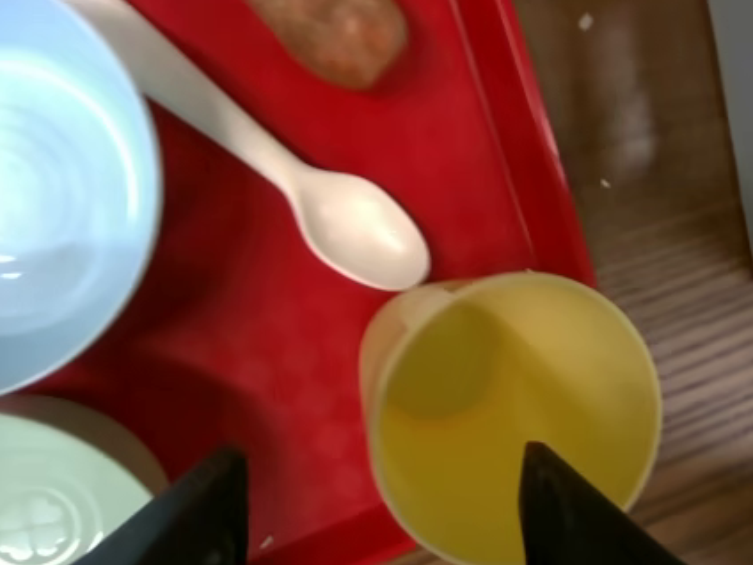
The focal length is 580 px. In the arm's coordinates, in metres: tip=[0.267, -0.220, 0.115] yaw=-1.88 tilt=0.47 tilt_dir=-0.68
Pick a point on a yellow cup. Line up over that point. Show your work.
Yellow cup: pixel (517, 413)
Where the gripper would land: (349, 403)
Gap right in the picture ~ 0.064 m
Gap up in the picture ~ -0.019 m
Picture right, in the arm's axes = (cos(yaw), sin(yaw)) = (cos(-1.88), sin(-1.88)) = (-0.304, -0.953)
Picture up, in the arm's axes = (-sin(yaw), cos(yaw)) = (0.953, -0.304)
Move = gap right * picture right + gap up * picture up = 0.064 * (-0.304, -0.953) + (-0.019) * (0.953, -0.304) = (-0.038, -0.055) m
Goal = tip + move = (0.267, -0.220) + (-0.038, -0.055) = (0.229, -0.275) m
Length of the move = sqrt((-0.038)**2 + (-0.055)**2) = 0.067 m
Already lined up (within 0.02 m)? 0.067 >= 0.02, so no
